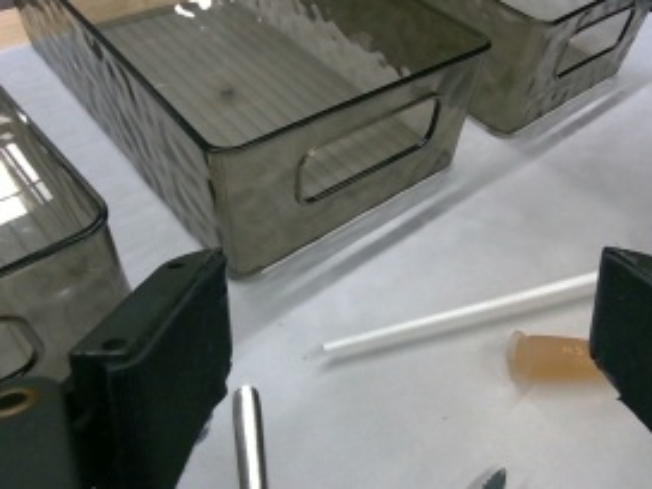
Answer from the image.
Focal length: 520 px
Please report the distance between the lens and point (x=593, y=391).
around 20.9 centimeters
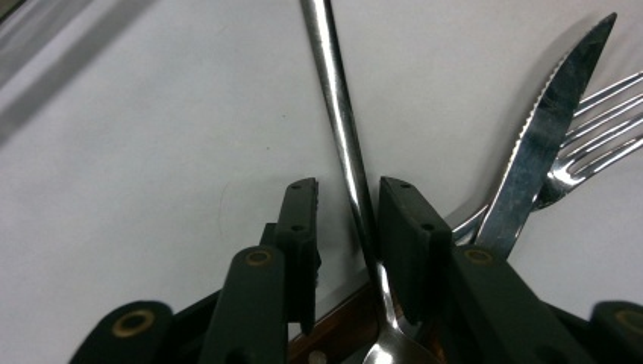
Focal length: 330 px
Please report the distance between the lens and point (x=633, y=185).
around 11.0 centimeters
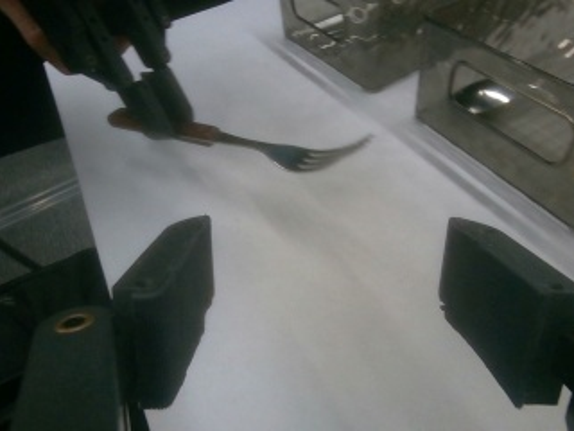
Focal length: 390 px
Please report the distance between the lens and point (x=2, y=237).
around 119.9 centimeters
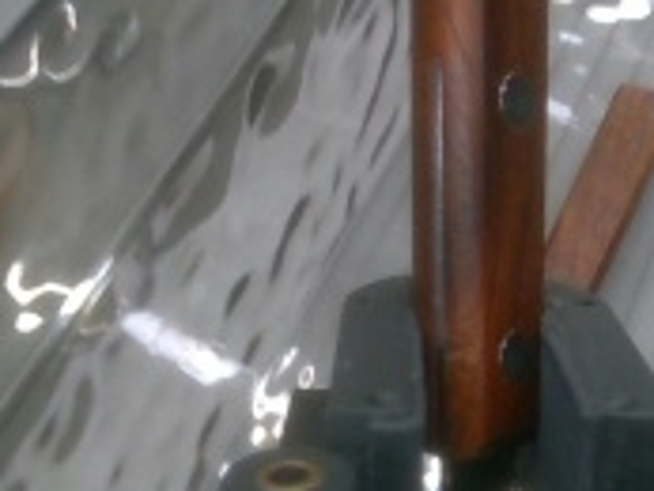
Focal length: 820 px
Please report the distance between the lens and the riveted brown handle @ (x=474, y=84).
around 8.3 centimeters
